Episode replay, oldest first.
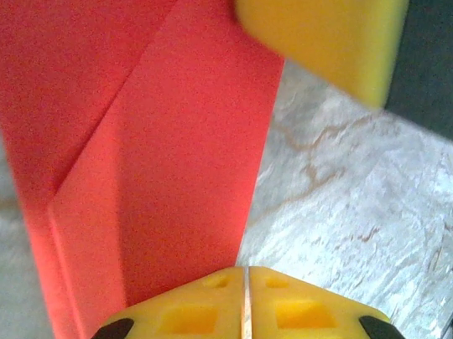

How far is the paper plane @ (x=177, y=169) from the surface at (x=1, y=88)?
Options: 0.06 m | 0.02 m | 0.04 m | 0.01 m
0.04 m
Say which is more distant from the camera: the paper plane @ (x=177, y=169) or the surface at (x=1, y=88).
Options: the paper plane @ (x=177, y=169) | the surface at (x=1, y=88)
the paper plane @ (x=177, y=169)
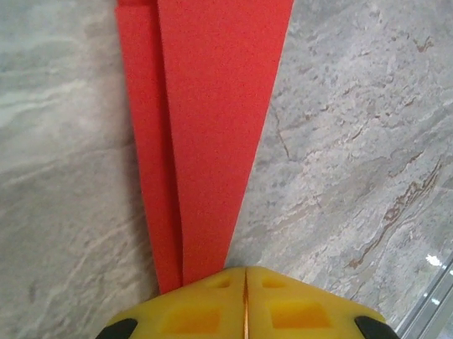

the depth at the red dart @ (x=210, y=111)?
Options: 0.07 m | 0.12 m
0.07 m
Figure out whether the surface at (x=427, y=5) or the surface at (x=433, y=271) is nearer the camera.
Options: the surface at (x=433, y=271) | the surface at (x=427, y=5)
the surface at (x=427, y=5)
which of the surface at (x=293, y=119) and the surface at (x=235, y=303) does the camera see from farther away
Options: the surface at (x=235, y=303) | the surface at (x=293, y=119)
the surface at (x=293, y=119)
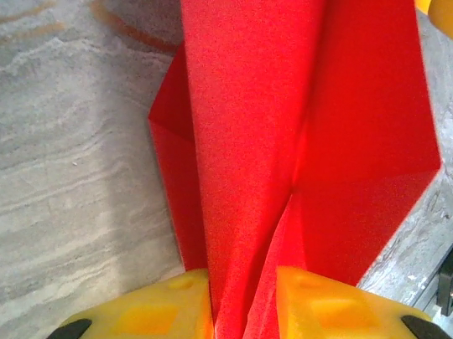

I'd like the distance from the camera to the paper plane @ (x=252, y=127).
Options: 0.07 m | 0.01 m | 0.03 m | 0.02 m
0.07 m
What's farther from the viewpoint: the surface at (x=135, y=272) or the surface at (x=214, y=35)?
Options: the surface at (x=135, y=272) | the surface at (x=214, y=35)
the surface at (x=135, y=272)
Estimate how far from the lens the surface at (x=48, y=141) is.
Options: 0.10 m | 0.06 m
0.06 m
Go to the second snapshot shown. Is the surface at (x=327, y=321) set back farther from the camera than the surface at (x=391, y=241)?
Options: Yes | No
No
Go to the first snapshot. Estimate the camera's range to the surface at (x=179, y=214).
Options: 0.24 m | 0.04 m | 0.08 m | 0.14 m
0.08 m
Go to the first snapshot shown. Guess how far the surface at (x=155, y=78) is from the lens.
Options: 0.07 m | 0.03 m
0.07 m
